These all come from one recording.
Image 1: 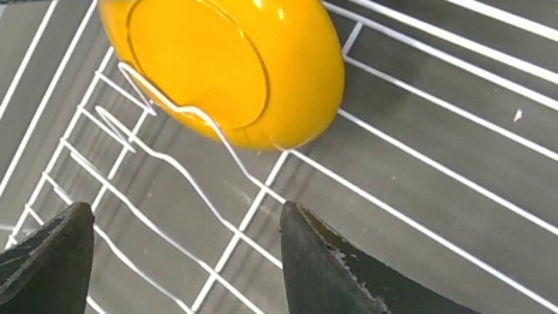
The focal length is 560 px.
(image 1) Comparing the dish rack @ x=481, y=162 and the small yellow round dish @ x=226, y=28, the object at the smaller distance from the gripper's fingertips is the small yellow round dish.
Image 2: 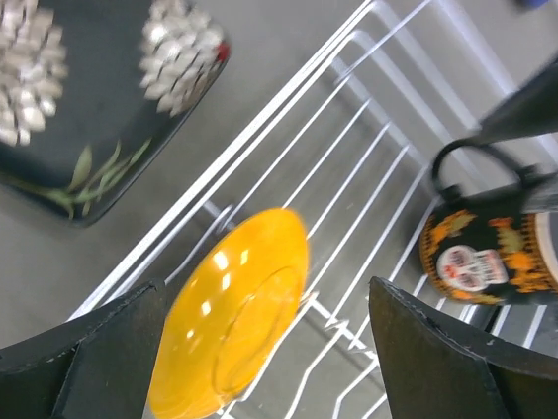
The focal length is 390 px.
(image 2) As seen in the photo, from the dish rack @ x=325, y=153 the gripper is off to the left.
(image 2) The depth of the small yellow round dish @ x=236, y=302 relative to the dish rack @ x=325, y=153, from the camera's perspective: closer.
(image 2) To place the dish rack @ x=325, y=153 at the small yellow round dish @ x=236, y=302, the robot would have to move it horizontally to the left in the image.
